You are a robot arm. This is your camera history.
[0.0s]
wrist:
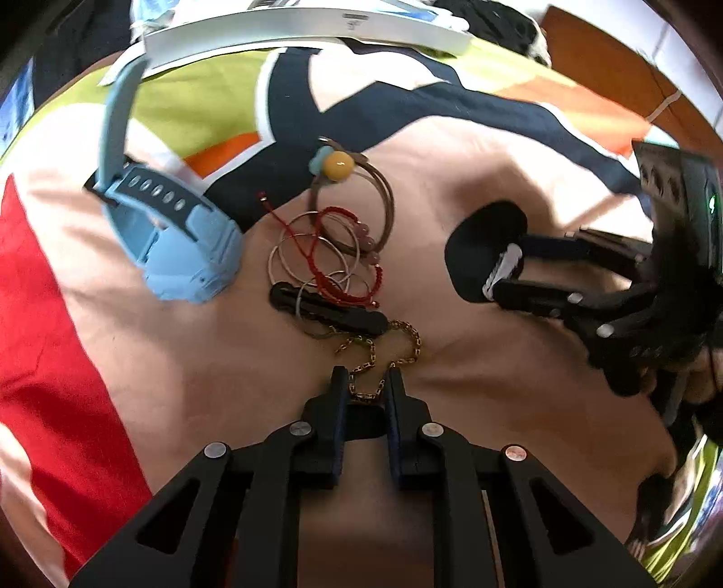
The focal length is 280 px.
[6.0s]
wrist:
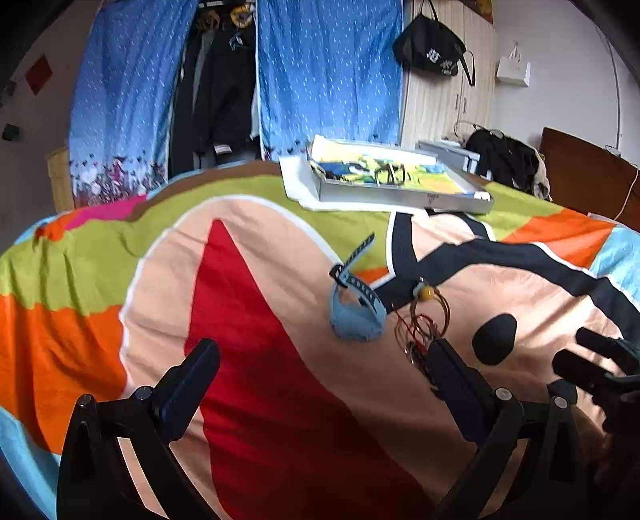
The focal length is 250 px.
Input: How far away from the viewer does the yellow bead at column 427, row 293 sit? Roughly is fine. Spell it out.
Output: Eleven inches
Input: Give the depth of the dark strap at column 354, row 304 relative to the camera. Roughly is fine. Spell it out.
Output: Ten inches
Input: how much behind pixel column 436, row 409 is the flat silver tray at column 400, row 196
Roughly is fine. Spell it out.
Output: Eight inches
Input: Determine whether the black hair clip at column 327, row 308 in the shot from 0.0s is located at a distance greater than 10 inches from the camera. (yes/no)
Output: No
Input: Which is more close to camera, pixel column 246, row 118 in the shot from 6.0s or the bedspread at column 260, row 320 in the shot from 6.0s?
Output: The bedspread at column 260, row 320 in the shot from 6.0s
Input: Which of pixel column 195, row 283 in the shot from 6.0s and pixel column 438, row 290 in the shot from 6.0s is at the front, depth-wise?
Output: Pixel column 195, row 283 in the shot from 6.0s
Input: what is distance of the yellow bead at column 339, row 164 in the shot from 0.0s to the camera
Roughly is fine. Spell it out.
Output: Six inches
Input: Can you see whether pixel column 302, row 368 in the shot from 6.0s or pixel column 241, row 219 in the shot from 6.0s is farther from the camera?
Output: Pixel column 241, row 219 in the shot from 6.0s
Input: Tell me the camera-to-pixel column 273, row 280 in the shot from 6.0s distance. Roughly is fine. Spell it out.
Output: Ten inches
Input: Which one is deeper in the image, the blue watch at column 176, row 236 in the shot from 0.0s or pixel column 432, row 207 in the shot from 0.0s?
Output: Pixel column 432, row 207 in the shot from 0.0s
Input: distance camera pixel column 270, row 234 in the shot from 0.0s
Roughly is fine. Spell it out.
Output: Six inches
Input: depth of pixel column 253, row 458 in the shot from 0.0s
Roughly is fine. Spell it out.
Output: Three inches
